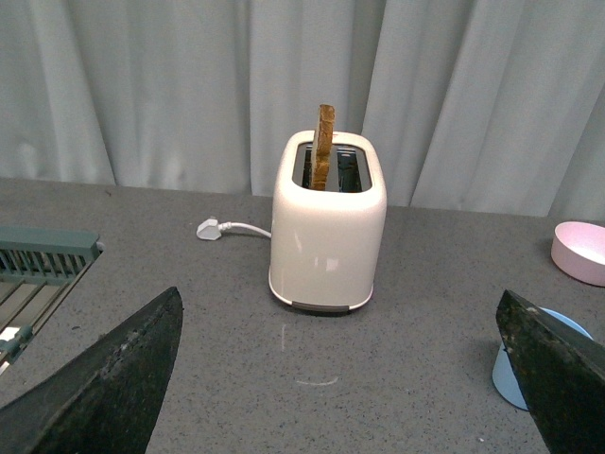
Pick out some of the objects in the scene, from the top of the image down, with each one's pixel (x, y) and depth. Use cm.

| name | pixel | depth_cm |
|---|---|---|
| bread slice | [323, 132] | 39.1 |
| white toaster | [325, 245] | 41.7 |
| pink bowl | [578, 249] | 61.4 |
| gray dish rack | [39, 268] | 60.6 |

